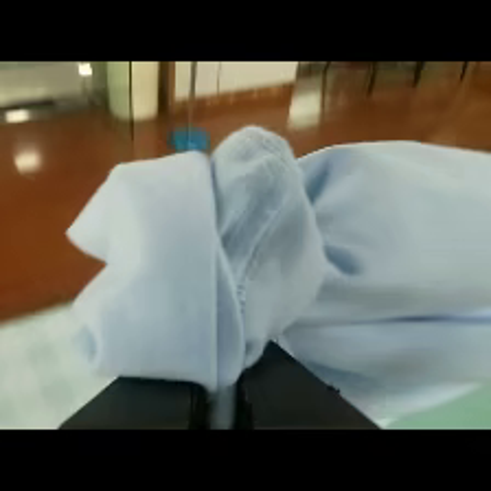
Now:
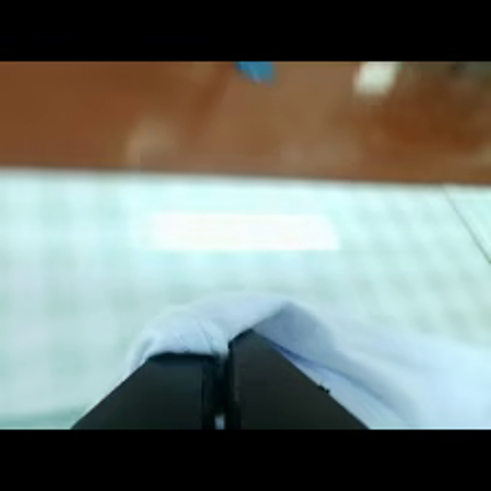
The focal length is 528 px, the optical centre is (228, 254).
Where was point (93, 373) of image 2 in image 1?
out of view
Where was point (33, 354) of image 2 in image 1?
out of view
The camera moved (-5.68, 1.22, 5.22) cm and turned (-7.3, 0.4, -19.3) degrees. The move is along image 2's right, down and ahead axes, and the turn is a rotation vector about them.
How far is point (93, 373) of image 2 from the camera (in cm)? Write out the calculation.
Same point in image 1: out of view, so can't triangulate
Depth ≈ 60.7 cm
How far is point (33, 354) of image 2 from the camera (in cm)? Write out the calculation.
Same point in image 1: out of view, so can't triangulate
Depth ≈ 59.8 cm
